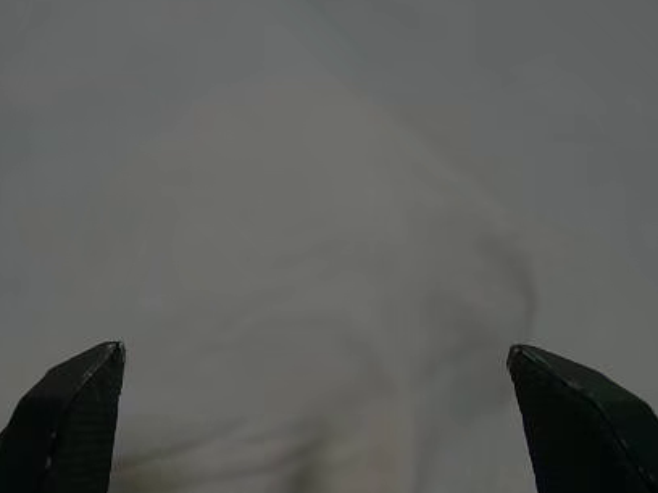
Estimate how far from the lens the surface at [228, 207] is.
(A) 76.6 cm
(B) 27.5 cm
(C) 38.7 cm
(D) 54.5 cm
(B) 27.5 cm
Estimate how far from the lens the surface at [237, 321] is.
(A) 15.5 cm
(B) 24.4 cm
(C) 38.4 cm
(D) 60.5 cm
(B) 24.4 cm
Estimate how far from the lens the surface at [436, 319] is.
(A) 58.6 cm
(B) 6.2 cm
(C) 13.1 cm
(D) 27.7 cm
(D) 27.7 cm
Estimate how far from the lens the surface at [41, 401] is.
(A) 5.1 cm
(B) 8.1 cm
(B) 8.1 cm
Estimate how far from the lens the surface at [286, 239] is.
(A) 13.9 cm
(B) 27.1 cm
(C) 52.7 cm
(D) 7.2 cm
(B) 27.1 cm
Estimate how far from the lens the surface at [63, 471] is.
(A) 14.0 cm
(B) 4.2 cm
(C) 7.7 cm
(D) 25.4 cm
(C) 7.7 cm
